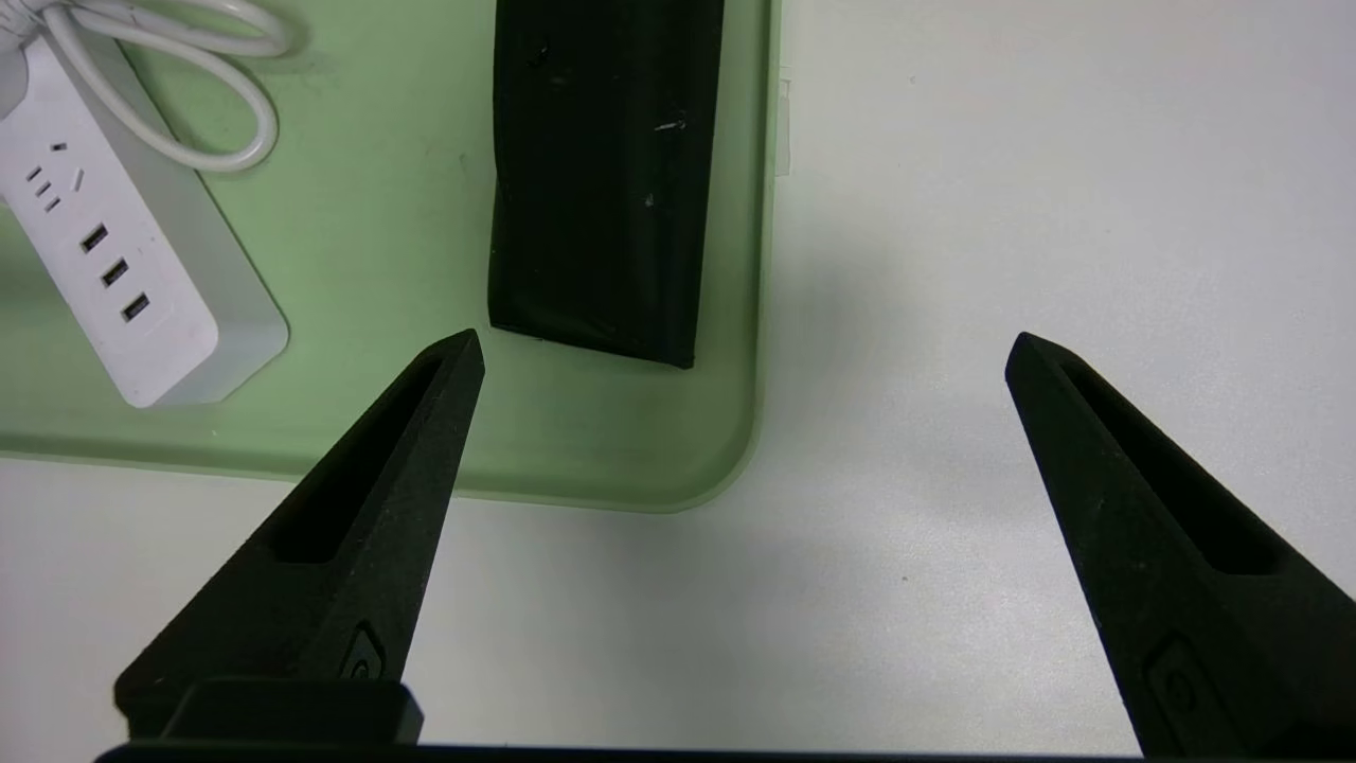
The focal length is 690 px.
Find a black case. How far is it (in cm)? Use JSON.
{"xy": [605, 61], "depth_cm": 18.9}
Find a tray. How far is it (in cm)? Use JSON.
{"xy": [614, 432], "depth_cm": 23.5}
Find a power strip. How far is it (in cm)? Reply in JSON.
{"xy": [162, 289], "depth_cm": 22.7}
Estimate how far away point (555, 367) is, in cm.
23.8
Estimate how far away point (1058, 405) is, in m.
0.099
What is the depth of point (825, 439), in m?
0.224
